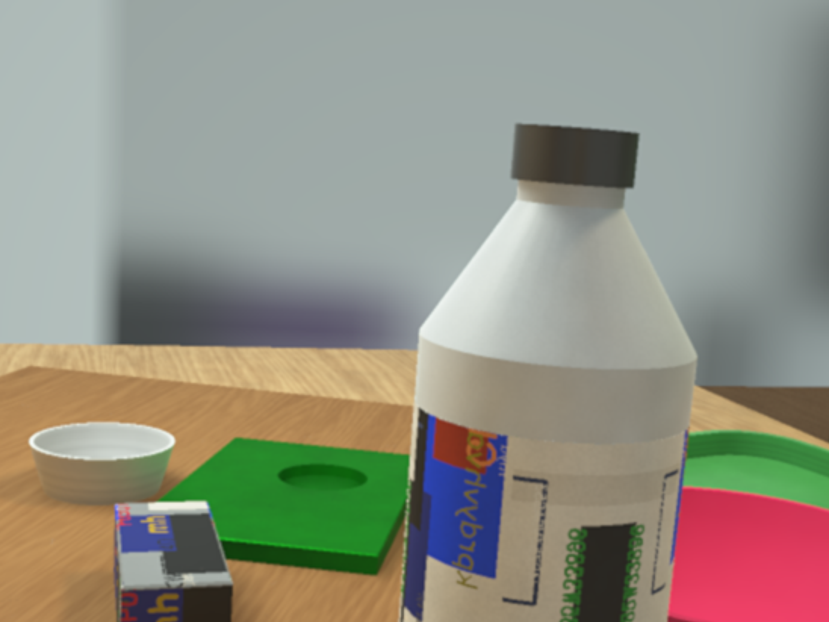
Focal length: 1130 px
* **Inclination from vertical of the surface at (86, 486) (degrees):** 16°
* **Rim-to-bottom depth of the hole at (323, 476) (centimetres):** 0.6 centimetres
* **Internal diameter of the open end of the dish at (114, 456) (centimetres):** 5.9 centimetres
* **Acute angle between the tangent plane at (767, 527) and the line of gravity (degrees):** 28°
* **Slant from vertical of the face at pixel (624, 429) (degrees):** 0°
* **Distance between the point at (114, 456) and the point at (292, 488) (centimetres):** 9.5 centimetres
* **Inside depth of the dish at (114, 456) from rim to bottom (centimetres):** 2.0 centimetres
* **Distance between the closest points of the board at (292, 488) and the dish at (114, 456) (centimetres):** 1.0 centimetres
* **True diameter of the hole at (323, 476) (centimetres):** 4.2 centimetres
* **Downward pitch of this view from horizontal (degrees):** 8°
